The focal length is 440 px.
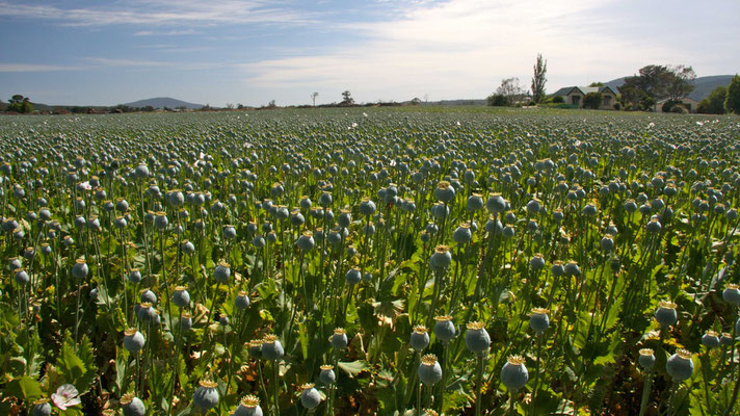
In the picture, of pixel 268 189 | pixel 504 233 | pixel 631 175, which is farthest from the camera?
pixel 631 175

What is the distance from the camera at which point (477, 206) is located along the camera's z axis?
90.8 inches

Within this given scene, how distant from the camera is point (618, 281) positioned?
3.25 meters

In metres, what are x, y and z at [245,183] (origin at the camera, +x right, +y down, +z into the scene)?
(-1.30, -0.26, 4.64)

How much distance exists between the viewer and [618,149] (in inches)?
386

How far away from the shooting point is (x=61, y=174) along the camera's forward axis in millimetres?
6191

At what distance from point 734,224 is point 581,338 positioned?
3.29 m

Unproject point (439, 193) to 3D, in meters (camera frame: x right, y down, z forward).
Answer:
(0.38, -0.08, 2.46)

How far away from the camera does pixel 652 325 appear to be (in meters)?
2.76

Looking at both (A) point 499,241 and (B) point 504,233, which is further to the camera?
(A) point 499,241

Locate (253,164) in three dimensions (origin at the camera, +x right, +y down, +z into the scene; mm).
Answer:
(-2104, -776, 7957)

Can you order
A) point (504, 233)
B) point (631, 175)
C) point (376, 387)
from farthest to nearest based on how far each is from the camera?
point (631, 175) → point (504, 233) → point (376, 387)

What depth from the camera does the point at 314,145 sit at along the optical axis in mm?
9984

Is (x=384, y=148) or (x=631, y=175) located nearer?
(x=631, y=175)

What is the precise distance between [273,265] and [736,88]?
277 ft

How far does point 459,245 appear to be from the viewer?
2.30 m

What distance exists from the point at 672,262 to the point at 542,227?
123 centimetres

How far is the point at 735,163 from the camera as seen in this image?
8117 mm

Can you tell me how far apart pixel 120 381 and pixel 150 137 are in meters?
10.7

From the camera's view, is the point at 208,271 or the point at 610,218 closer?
the point at 208,271

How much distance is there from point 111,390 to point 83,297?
1.05 metres

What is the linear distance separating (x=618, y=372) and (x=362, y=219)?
2.74 m

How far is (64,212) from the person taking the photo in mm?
4820
